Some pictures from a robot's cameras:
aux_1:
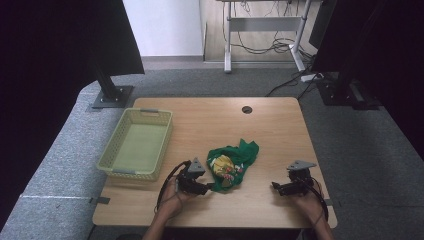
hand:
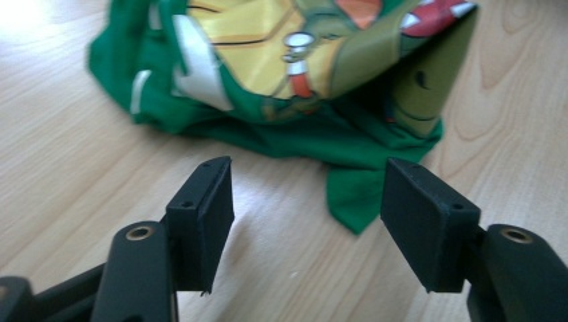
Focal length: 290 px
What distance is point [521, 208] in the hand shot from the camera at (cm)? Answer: Roughly 13.4 cm
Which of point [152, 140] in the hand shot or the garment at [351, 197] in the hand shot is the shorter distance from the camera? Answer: The garment at [351, 197] in the hand shot
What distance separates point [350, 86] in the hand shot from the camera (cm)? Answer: Roughly 9.8 cm
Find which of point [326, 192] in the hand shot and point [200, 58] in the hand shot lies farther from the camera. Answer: Point [326, 192] in the hand shot
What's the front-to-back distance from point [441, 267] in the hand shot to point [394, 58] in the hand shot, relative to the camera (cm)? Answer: Roughly 2.0 cm
